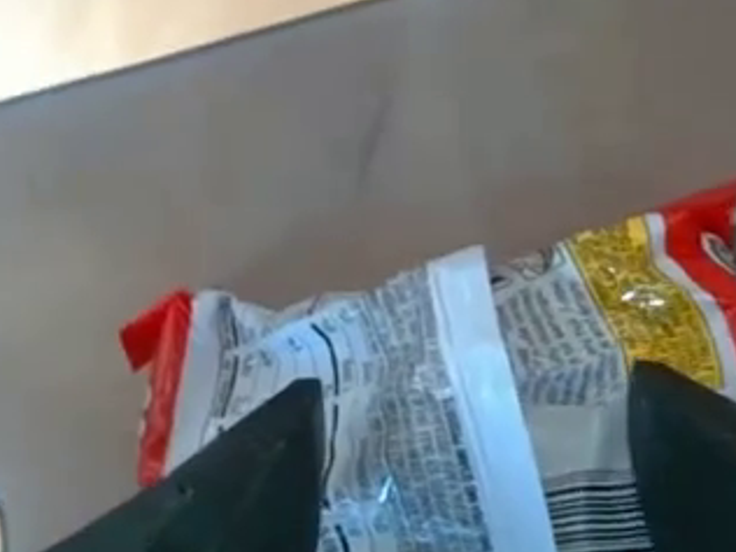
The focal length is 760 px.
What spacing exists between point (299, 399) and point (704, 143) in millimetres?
101

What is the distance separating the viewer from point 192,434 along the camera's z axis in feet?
0.391

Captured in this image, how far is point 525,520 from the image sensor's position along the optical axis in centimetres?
9.9

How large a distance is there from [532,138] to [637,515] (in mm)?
83

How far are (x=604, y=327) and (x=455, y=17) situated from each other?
0.298 ft

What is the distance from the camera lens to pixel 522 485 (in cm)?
10.0

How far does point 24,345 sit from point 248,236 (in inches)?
2.27

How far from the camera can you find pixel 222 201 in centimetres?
17.2

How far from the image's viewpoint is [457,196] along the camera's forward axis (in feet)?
0.516

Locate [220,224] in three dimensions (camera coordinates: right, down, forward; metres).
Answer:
(-0.032, -0.011, 0.170)

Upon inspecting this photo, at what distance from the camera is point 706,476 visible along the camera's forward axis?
0.080 metres

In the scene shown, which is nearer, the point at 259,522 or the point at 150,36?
the point at 259,522

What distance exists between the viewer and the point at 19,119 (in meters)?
0.197

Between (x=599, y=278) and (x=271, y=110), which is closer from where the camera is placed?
(x=599, y=278)

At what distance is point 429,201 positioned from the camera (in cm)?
15.8

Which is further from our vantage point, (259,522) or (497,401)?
(497,401)

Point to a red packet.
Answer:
(418,376)

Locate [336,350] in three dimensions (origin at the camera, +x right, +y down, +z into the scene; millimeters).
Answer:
(-5, 12, 118)
